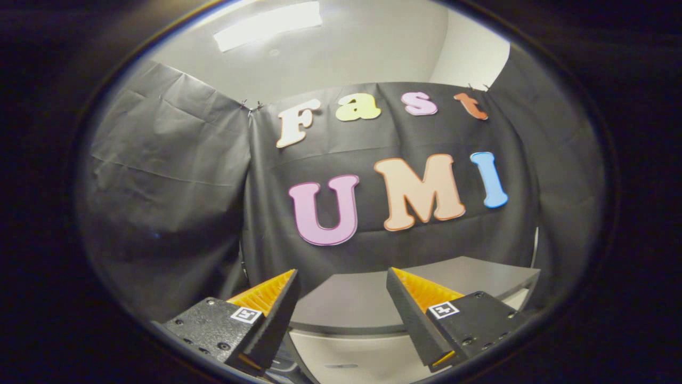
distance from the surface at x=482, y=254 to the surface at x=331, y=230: 51.3 cm
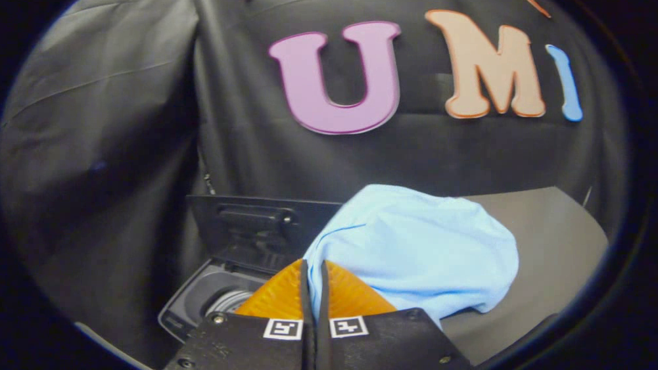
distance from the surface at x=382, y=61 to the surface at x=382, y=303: 46.8 cm
